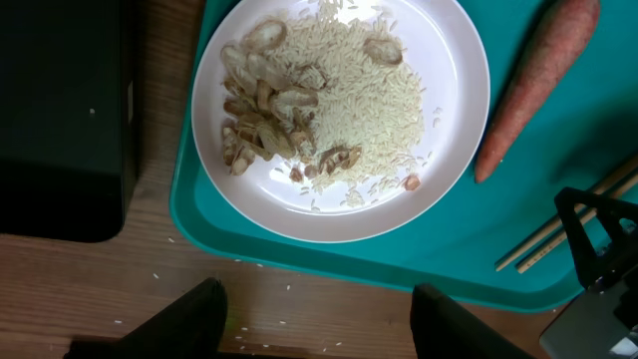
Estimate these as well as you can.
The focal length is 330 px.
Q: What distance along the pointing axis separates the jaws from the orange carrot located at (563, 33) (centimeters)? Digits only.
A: 13.0
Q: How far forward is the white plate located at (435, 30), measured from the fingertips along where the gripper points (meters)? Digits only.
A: 0.141
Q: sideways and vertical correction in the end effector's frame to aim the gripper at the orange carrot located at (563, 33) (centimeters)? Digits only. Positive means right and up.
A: 13.9, 6.7
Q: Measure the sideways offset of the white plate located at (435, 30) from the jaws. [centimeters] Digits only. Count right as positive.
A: 6.9
